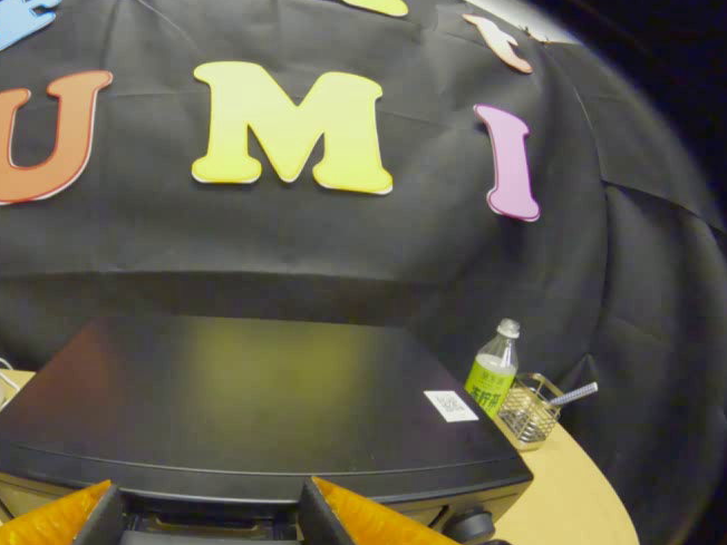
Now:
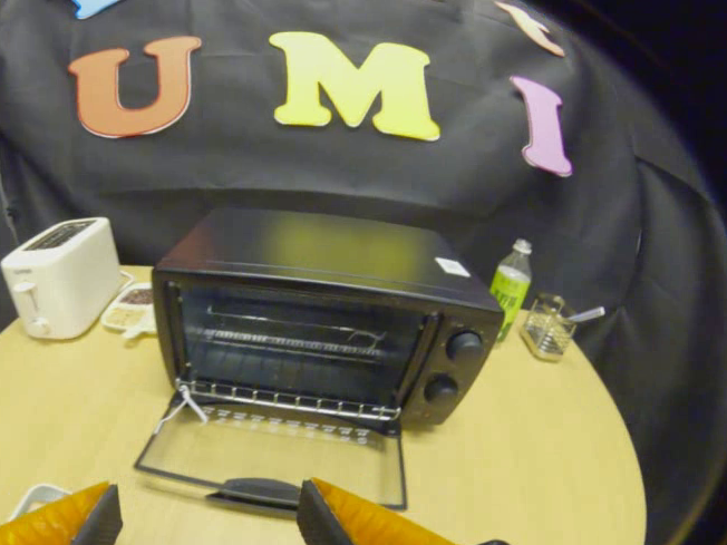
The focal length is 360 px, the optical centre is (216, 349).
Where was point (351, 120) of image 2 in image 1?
[287, 174]
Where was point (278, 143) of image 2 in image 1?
[195, 207]
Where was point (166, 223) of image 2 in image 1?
[59, 315]
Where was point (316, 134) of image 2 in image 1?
[242, 193]
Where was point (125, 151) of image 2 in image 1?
[14, 221]
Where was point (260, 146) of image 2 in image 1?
[173, 212]
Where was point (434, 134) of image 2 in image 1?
[386, 185]
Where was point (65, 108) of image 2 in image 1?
out of view
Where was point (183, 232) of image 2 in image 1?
[72, 333]
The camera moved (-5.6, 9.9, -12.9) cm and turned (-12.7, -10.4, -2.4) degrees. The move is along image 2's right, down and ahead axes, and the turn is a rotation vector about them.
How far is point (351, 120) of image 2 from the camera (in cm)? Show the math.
Same point in image 1: (287, 174)
Lens distortion: too large to triangulate
Estimated depth: about 49.6 cm
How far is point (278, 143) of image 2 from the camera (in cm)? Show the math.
Same point in image 1: (195, 207)
Lens distortion: too large to triangulate
Estimated depth: about 55.4 cm
